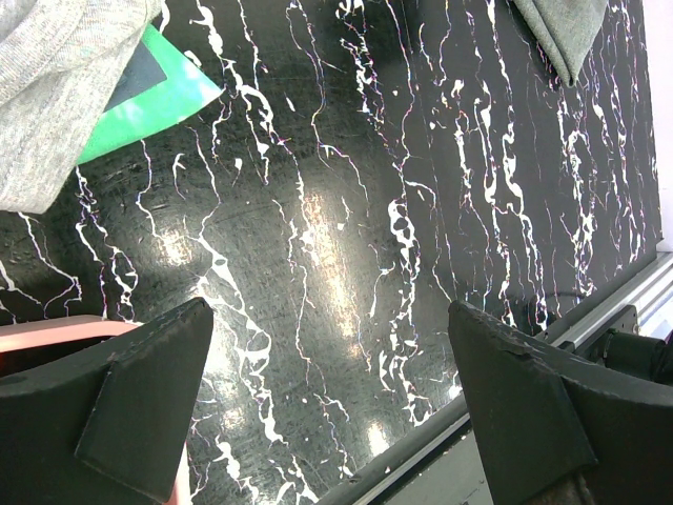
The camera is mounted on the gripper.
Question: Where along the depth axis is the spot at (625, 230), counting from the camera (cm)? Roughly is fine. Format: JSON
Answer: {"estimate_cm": 60}

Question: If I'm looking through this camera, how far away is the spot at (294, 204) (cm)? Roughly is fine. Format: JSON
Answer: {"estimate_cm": 29}

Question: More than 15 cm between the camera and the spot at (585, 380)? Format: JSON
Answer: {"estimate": false}

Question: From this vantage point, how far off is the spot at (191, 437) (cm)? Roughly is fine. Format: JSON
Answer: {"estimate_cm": 26}

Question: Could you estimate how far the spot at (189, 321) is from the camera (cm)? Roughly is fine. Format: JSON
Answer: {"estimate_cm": 12}

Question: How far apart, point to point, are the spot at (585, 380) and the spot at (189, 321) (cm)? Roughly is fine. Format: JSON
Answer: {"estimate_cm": 10}

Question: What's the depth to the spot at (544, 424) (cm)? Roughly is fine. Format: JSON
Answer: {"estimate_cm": 8}

